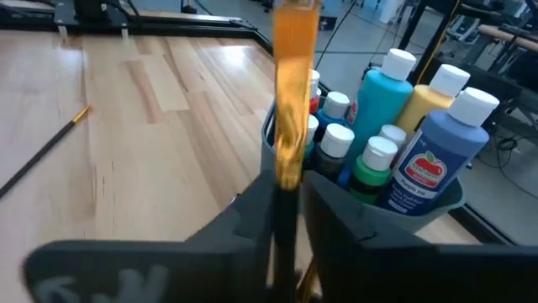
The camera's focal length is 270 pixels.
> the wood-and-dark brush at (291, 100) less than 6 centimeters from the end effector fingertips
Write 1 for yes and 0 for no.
1
